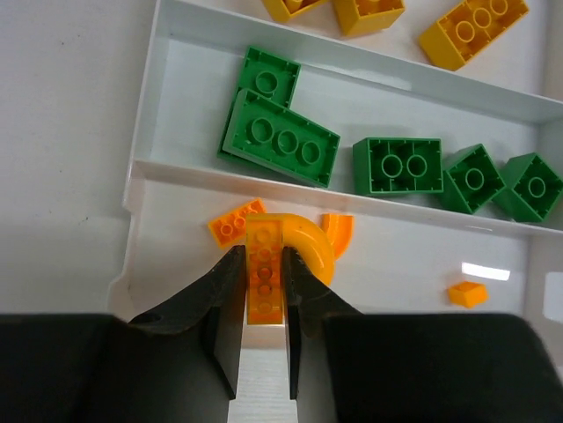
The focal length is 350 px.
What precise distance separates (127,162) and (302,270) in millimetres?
125

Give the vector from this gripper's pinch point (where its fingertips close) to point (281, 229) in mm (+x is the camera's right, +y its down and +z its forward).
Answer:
(5, -11, -2)

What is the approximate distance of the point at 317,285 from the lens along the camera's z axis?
0.325 ft

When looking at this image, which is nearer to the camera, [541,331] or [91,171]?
[91,171]

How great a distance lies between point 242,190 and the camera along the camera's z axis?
0.621 ft

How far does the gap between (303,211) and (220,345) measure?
5.31 inches

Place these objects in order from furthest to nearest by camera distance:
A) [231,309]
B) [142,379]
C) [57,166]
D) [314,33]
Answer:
[314,33], [57,166], [231,309], [142,379]

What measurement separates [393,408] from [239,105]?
157mm

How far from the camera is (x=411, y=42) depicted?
0.731 ft

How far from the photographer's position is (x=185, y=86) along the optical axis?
0.191 meters

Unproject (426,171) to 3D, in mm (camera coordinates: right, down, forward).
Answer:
(84, -26, 200)

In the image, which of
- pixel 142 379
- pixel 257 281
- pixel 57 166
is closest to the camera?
pixel 142 379

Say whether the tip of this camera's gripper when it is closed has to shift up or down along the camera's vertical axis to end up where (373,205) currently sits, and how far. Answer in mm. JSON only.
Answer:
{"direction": "up", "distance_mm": 22}

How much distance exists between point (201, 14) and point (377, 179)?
126mm

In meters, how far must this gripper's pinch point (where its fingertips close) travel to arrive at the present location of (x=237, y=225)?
0.041

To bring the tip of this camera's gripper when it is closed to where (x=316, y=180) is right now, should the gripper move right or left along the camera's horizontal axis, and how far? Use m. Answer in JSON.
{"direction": "right", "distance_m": 0.025}

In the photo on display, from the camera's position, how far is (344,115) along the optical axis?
0.211m

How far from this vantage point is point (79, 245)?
0.586 ft

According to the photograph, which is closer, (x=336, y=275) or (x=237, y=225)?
(x=237, y=225)

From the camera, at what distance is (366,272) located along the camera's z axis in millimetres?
211

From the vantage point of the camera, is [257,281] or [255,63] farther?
[255,63]

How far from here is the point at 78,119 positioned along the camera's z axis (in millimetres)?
180

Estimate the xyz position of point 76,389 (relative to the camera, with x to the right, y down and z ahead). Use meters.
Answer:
(-0.018, 0.015, 0.029)

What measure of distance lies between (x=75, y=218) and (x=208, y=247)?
7.1 centimetres

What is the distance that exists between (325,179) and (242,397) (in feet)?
0.434

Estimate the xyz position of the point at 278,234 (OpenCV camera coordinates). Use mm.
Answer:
(-2, 8, 146)

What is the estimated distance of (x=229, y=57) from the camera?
196mm
